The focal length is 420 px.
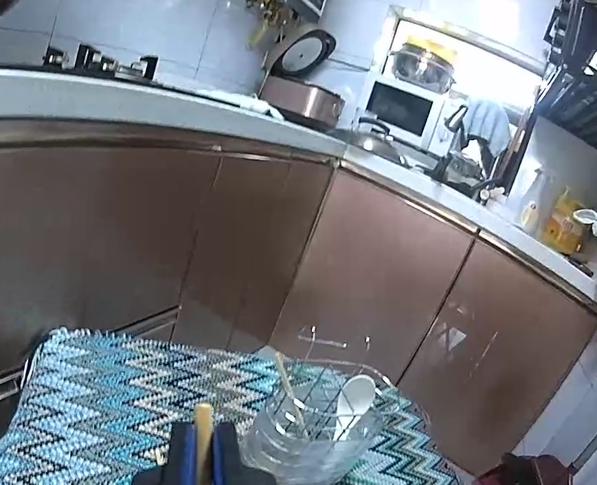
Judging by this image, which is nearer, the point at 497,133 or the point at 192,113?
the point at 192,113

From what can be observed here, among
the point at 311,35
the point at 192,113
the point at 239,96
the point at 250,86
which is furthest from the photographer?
the point at 250,86

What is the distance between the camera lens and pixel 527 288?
105.6 centimetres

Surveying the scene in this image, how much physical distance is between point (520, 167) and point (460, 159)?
0.265 m

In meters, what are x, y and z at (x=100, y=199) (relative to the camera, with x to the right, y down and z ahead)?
(-0.245, -0.061, 0.490)

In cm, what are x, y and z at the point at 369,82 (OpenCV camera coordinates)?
(32.5, -68.0, 169.5)

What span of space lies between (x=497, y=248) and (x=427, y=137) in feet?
2.192

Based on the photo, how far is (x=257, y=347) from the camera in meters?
1.342

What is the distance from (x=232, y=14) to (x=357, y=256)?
0.967 metres

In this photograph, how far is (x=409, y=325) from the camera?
120.5 cm

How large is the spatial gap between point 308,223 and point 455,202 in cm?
43.3

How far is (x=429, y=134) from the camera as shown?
1.595 meters

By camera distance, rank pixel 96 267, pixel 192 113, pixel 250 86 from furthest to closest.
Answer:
pixel 250 86
pixel 192 113
pixel 96 267

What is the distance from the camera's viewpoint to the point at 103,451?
35.7 centimetres

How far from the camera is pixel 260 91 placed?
5.403 feet

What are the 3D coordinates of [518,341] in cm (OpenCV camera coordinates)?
(64.8, 24.6, 107.9)

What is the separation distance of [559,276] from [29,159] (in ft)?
3.948

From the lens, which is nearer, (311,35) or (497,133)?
(497,133)

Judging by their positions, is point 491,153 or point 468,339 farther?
point 491,153

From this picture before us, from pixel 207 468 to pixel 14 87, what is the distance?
0.383 m

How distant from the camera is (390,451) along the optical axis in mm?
536

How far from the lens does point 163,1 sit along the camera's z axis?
108.4cm

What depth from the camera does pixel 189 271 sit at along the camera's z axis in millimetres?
767
